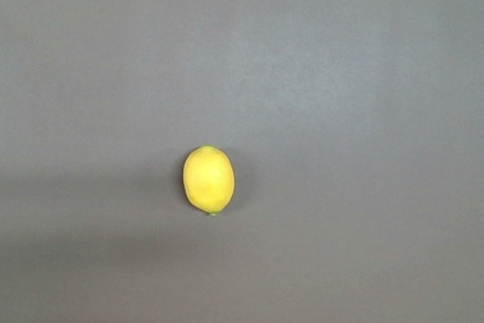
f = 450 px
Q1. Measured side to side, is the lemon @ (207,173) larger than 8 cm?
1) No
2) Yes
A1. 1

